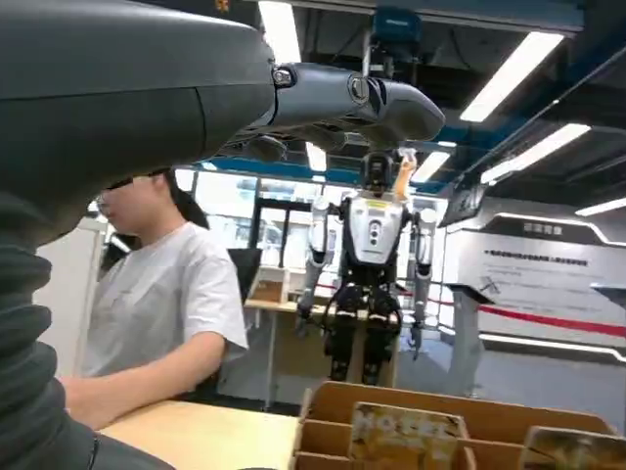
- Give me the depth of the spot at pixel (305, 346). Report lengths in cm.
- 273.6 cm.
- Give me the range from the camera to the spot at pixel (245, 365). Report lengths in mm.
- 2804 mm.
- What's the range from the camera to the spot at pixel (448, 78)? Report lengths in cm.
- 331.6 cm.
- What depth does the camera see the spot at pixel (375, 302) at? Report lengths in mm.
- 2102 mm.
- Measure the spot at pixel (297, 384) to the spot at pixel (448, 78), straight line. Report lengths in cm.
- 253.7 cm.
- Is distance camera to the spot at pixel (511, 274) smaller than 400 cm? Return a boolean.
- False
